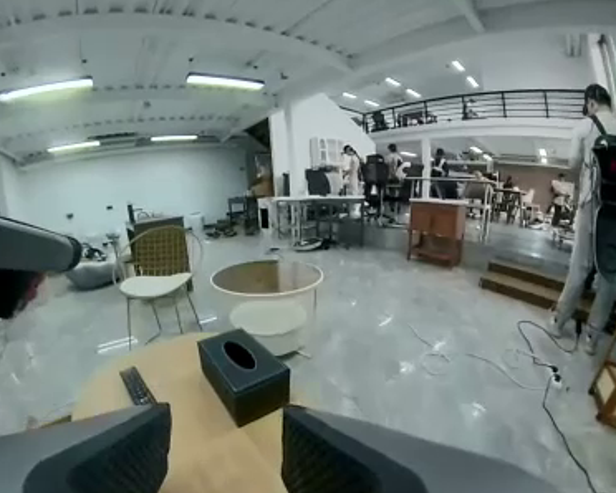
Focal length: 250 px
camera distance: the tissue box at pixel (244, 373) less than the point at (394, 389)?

Yes

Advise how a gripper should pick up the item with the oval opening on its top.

Grip opposite sides gently, keeping it upright.

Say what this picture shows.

A gripper's view over a wooden table holding a dark tissue box and a remote control, in a large open workspace with people in the background.

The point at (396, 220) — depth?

4.60 metres

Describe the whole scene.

Two dark gripper fingers reach over a light wooden table with a black tissue box and a dark remote on it. Beyond it are a woven-back chair with a white seat and a round table on a shiny grey floor with cables. Farther back, several people are among desks and equipment, below a balcony with a black railing.

